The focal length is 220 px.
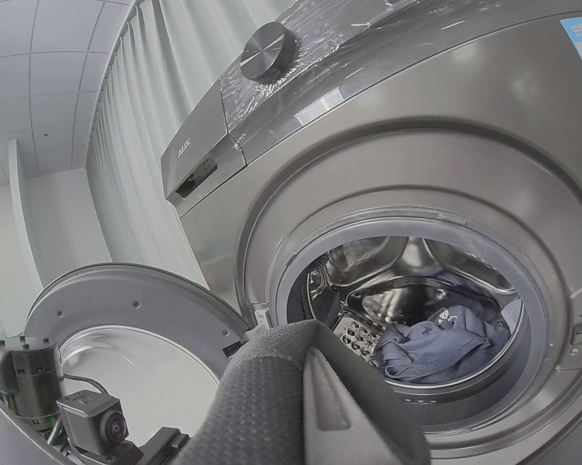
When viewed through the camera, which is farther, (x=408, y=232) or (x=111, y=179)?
(x=111, y=179)

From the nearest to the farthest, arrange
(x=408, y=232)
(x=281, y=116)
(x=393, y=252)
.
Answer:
(x=408, y=232), (x=281, y=116), (x=393, y=252)

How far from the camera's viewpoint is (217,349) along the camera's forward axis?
27.8 centimetres

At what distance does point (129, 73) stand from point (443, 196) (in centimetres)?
237.9

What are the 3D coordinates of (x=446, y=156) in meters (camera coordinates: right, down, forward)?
(0.113, -0.055, 0.133)

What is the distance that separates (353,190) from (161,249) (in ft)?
5.891

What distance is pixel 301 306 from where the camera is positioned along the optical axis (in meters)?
0.325

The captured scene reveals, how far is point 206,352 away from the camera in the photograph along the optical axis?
0.897 feet

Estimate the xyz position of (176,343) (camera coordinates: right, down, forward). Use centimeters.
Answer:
(-15.8, 15.4, 26.2)

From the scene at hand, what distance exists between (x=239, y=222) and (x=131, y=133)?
1.969 metres

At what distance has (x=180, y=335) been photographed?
0.265m

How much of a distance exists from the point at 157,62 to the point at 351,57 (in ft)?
5.418

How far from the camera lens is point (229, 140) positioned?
0.739 feet

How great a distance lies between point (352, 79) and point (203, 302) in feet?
1.006

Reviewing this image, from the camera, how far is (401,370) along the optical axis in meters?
0.335

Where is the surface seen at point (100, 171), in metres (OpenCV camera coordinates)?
(-2.657, -0.855, 2.392)

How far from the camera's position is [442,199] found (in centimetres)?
14.7

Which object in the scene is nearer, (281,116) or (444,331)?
(281,116)

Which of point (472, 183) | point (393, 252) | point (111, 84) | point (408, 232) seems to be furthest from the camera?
point (111, 84)

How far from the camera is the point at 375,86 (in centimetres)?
13.6

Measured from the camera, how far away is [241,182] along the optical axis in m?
0.243

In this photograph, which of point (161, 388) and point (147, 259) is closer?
point (161, 388)

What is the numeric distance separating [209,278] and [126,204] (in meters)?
2.232
